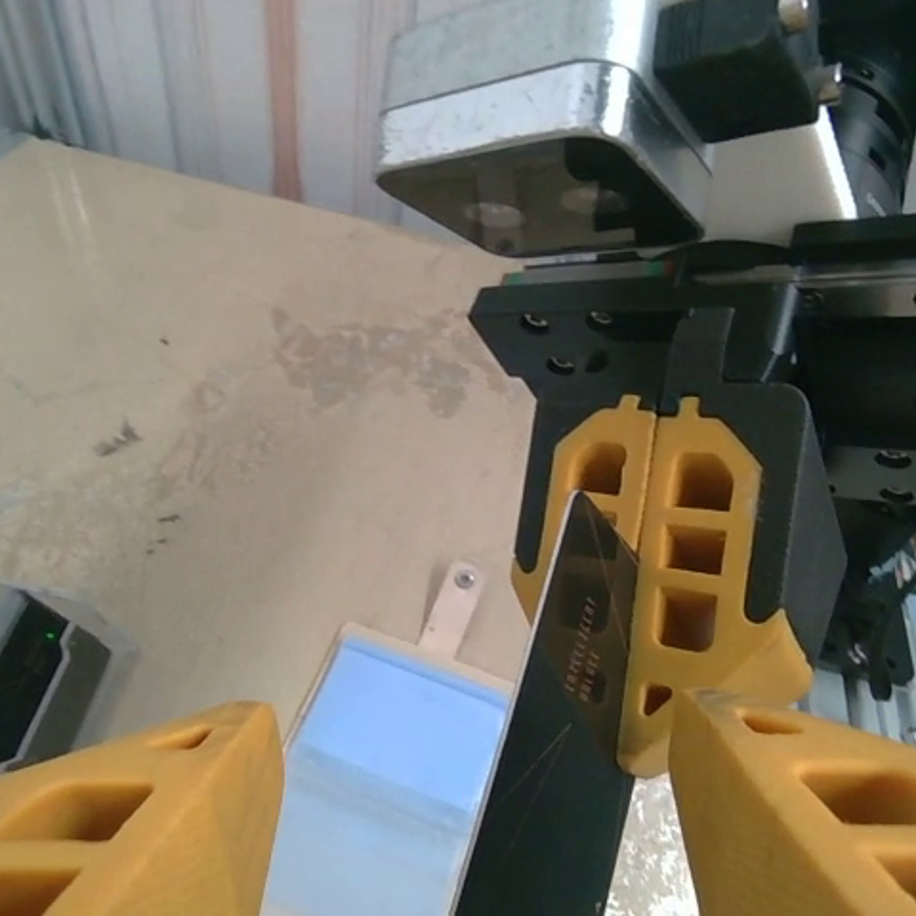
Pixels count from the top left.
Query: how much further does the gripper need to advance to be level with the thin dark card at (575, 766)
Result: 14 mm
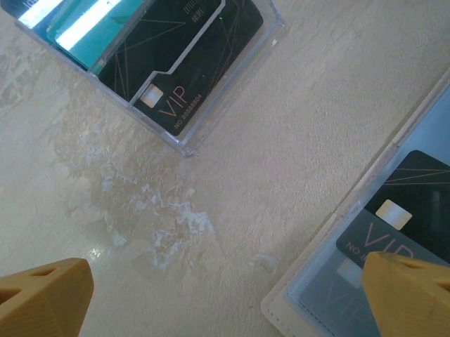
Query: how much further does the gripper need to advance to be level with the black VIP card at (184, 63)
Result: 86 mm
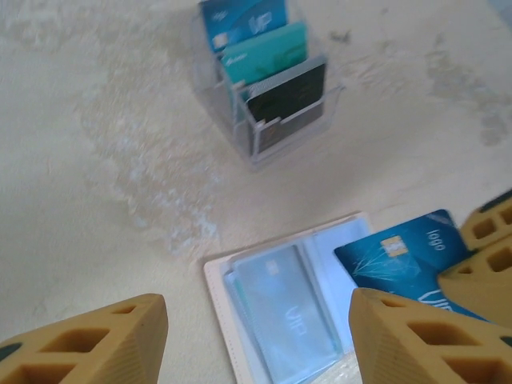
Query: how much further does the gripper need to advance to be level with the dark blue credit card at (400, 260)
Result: 48 mm
